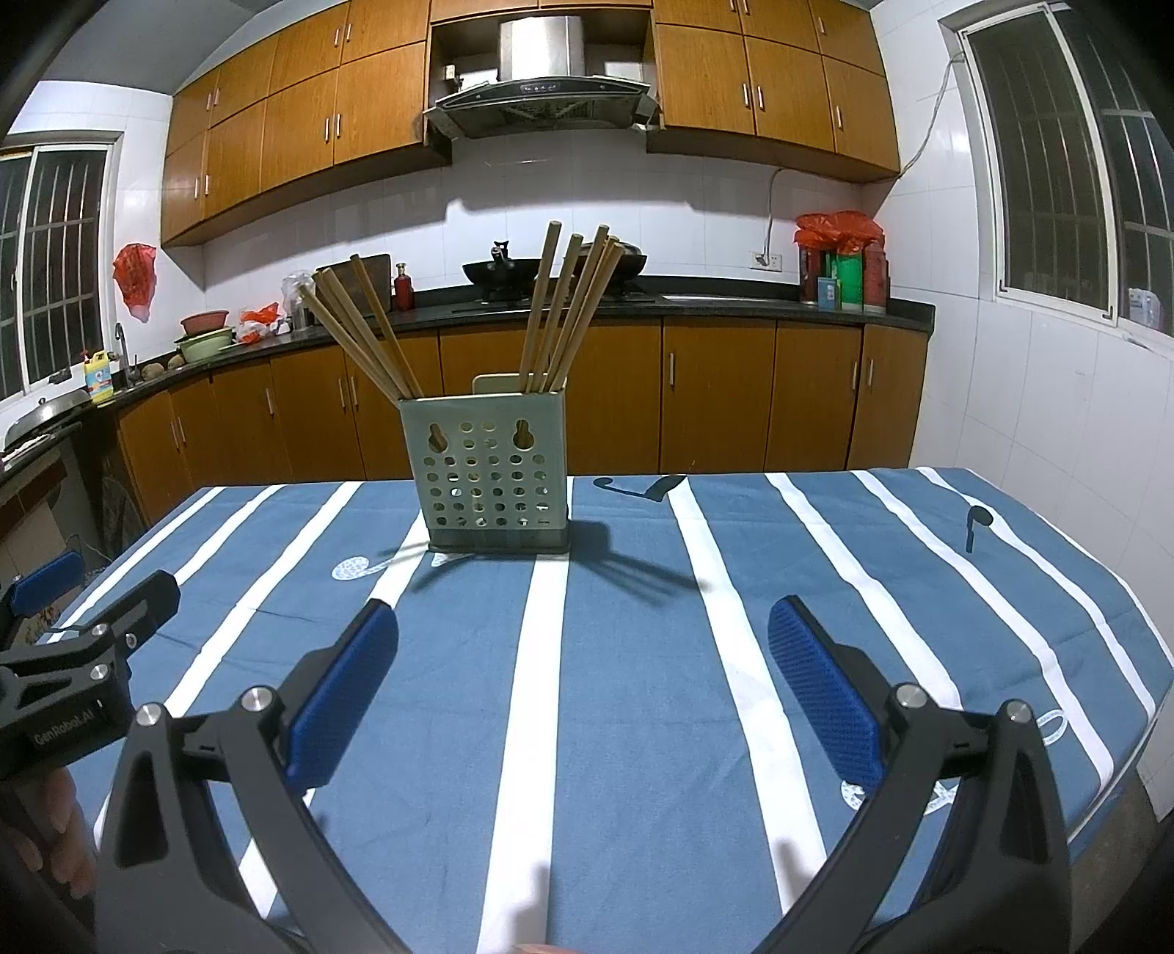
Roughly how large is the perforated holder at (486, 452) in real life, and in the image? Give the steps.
True size ≈ 15.5 cm
Edge pixels: (480, 376), (488, 551)
Size in the image = √((488 − 480)² + (551 − 376)²) = 175 px
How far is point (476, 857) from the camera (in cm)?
14.9
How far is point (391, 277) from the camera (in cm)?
182.2
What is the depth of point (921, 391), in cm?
149.1
